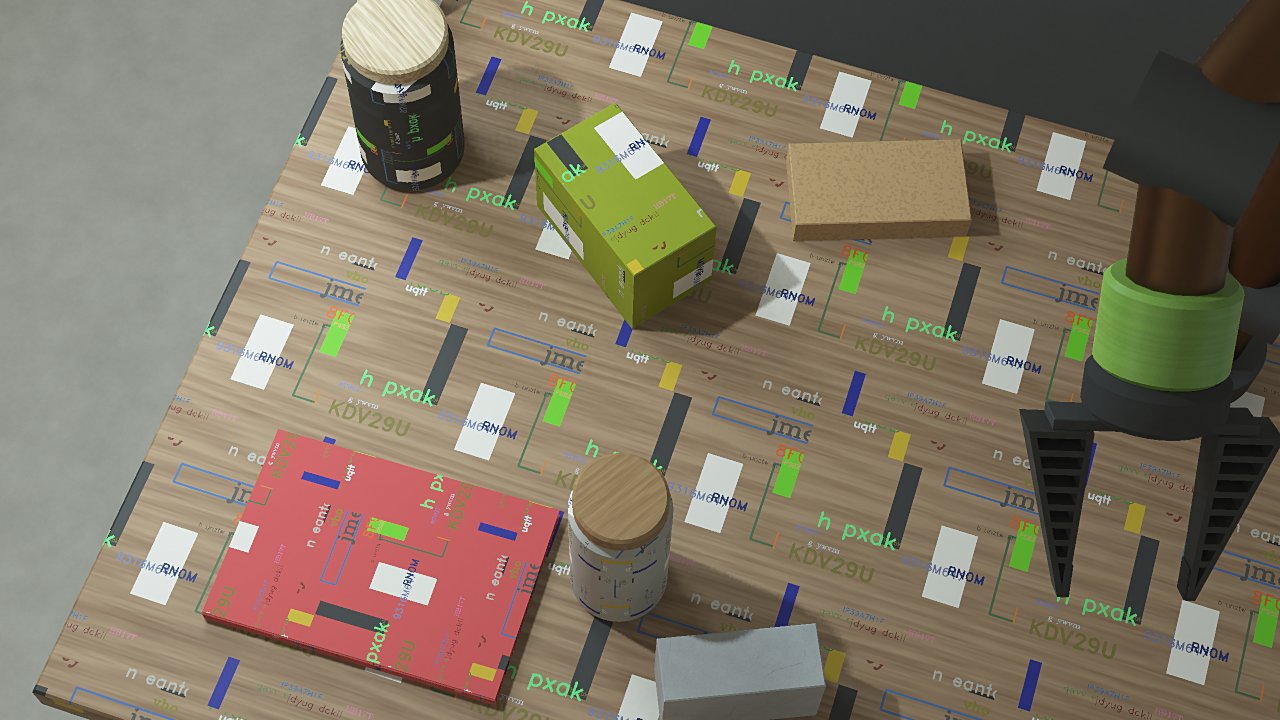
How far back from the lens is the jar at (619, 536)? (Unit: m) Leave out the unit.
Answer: 1.21
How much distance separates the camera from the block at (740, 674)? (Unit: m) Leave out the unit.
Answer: 1.25
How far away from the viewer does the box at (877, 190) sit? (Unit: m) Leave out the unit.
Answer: 1.45
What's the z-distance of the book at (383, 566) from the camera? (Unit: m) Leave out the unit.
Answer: 1.34
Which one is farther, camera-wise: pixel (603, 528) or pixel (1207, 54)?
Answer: pixel (603, 528)
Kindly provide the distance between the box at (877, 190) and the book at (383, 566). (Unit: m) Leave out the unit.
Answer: 0.44
